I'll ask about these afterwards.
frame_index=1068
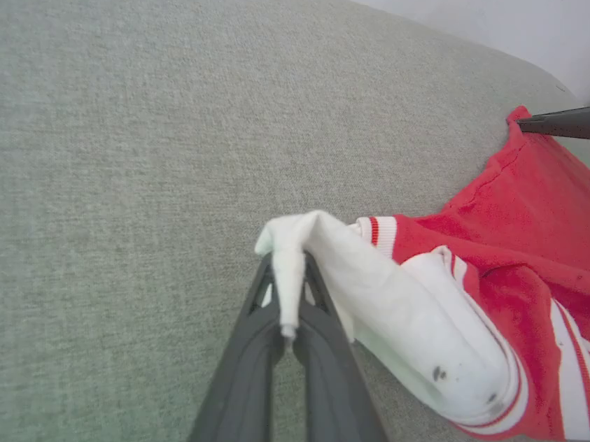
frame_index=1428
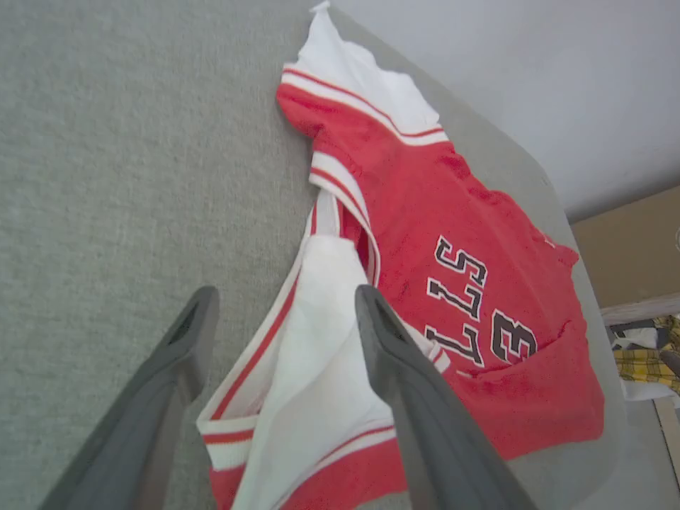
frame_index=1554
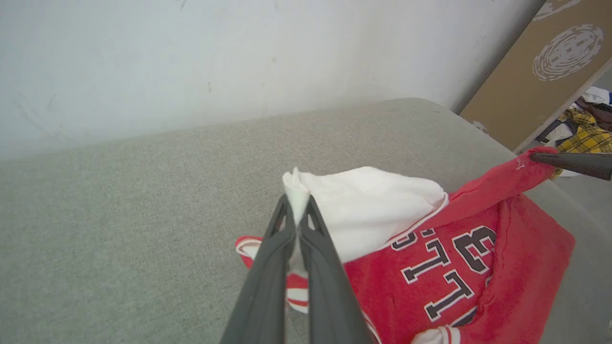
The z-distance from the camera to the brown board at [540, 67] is 71.9 cm.
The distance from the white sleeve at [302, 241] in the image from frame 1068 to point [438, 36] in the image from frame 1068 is 36.6 cm.
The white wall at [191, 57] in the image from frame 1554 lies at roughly 38.6 cm from the camera.
